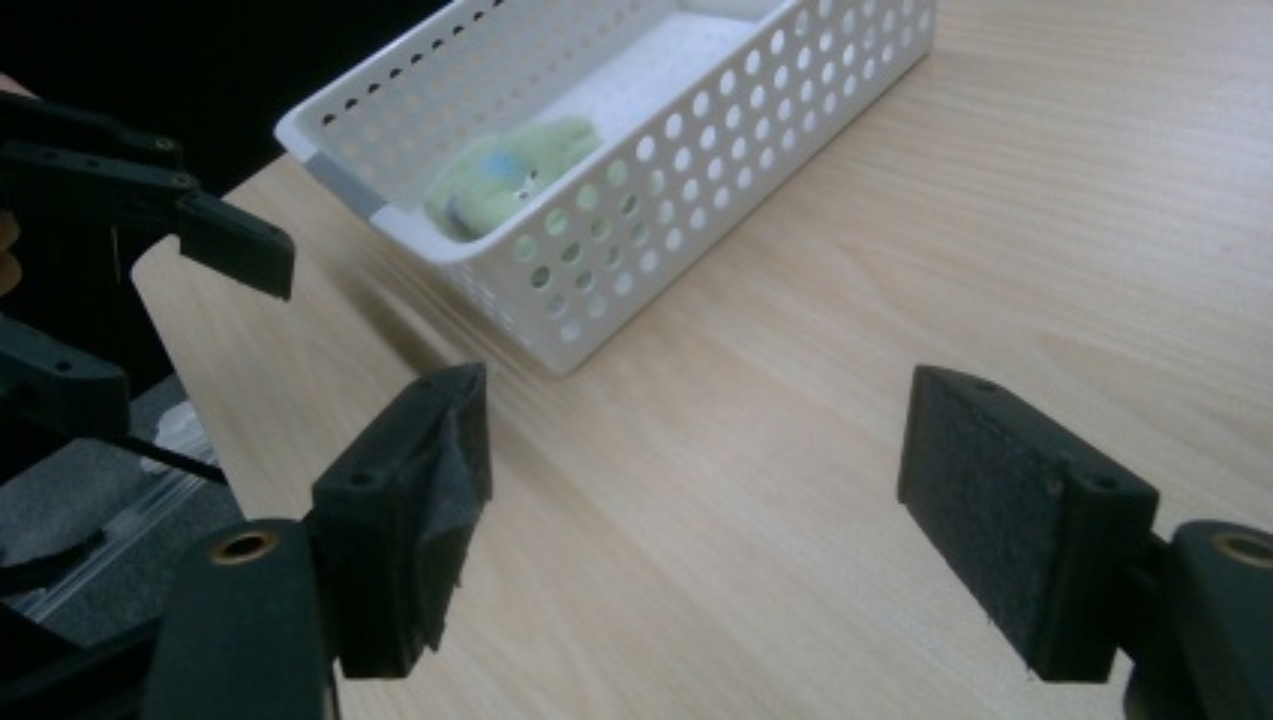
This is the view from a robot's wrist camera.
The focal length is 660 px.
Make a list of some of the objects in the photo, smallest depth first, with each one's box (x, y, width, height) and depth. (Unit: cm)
white plastic basket: [276, 0, 658, 372], 24.6 cm
green plush toy: [423, 117, 177, 123], 30.3 cm

